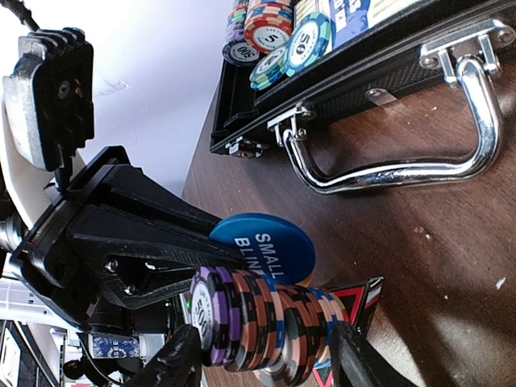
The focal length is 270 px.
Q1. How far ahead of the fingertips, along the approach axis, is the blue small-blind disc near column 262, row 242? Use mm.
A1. 30 mm.

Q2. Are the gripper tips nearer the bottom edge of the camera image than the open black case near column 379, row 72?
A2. Yes.

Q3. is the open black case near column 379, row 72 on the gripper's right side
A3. Yes.

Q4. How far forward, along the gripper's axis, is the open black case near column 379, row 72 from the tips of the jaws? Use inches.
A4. 1.5 in.

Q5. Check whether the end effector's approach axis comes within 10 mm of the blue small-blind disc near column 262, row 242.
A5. No.

